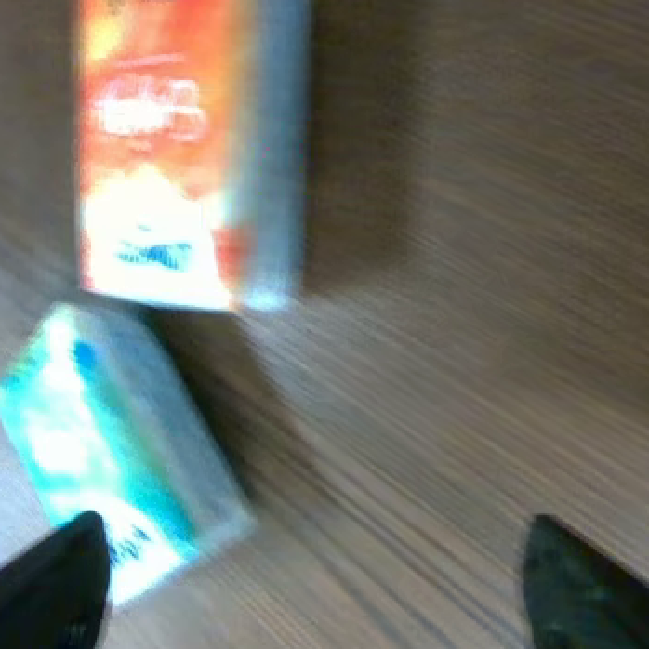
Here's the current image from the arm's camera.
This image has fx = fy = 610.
Next: overall length of the green packet seen at column 108, row 436.
About 2.9 inches.
Width of the green packet seen at column 108, row 436 please.
About 2.0 inches.
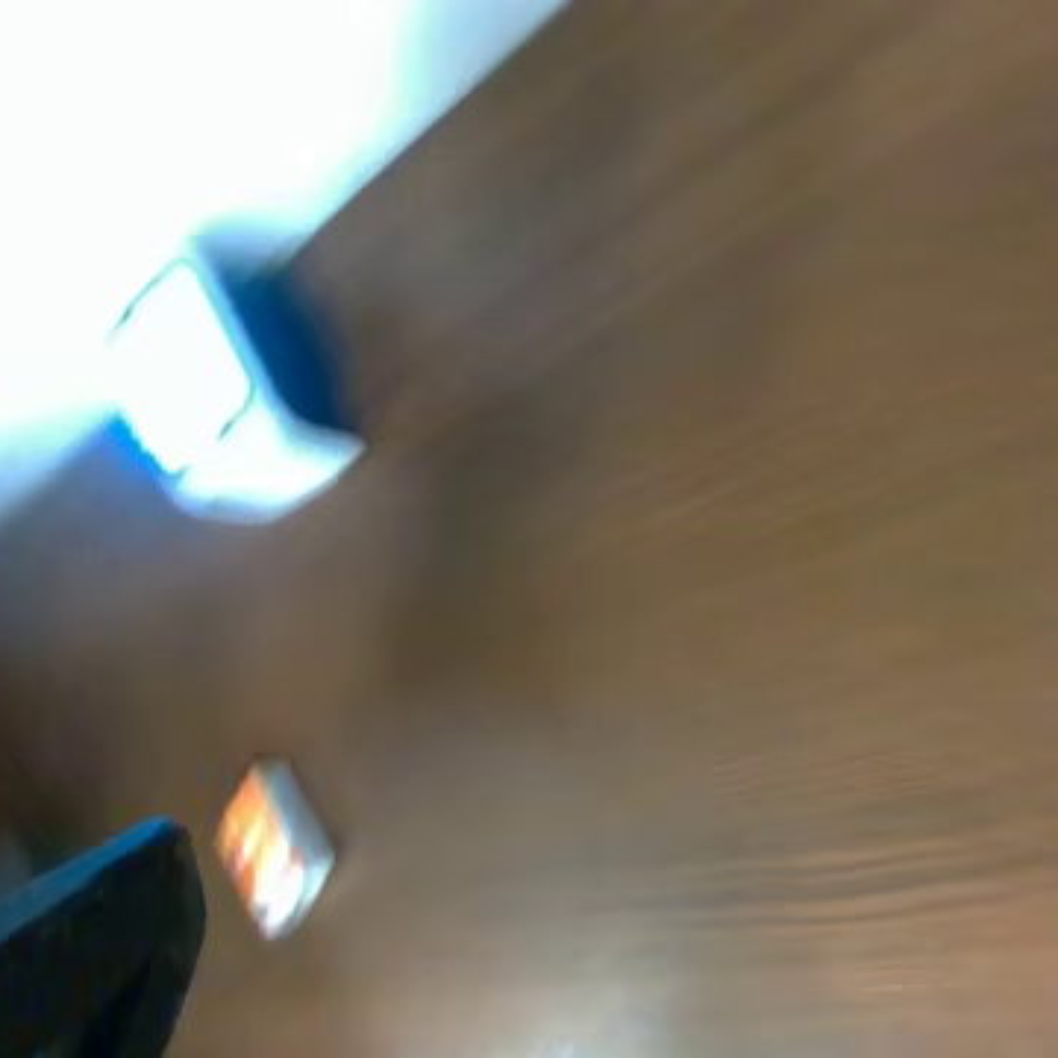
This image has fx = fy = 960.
Width of the white glowing scanner seen at column 239, row 424 please.
About 4.5 inches.
